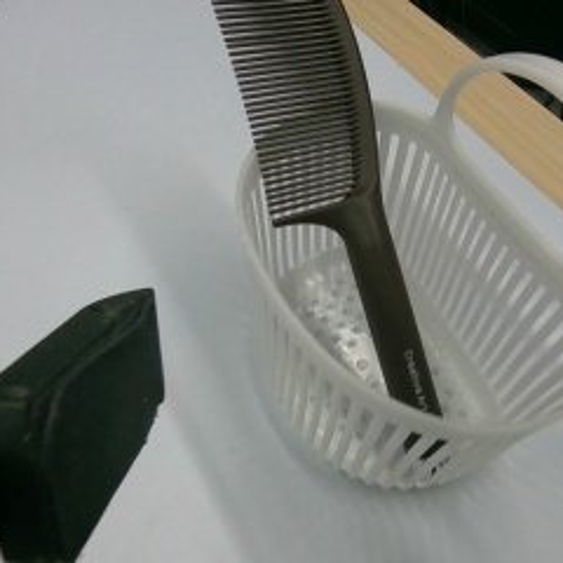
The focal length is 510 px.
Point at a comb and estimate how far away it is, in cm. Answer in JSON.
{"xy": [310, 130], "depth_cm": 15.4}
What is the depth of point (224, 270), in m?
0.268
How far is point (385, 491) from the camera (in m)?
0.211
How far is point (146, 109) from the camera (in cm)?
33.8
